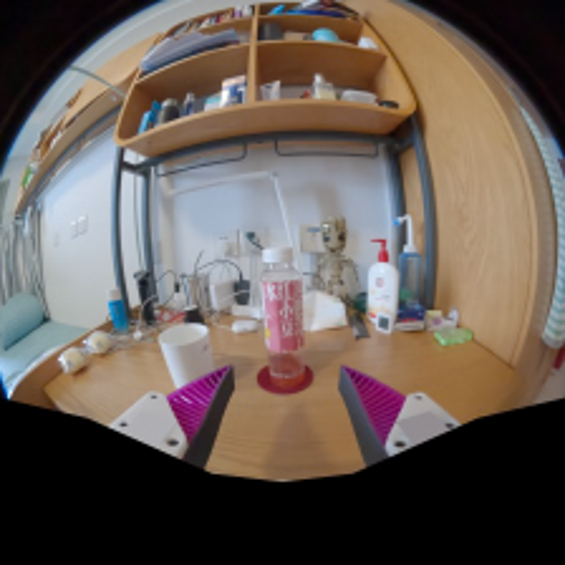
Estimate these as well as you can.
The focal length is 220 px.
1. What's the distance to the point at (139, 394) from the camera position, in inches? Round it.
I'd estimate 10 in.
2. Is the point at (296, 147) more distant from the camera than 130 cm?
No.
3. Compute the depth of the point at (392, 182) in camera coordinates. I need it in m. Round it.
The camera is 0.59 m from the point at (392, 182).
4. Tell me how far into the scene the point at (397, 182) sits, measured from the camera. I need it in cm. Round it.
Roughly 58 cm from the viewpoint.
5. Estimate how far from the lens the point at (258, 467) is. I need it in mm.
Somewhere near 154 mm.
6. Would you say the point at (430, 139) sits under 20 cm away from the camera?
No.
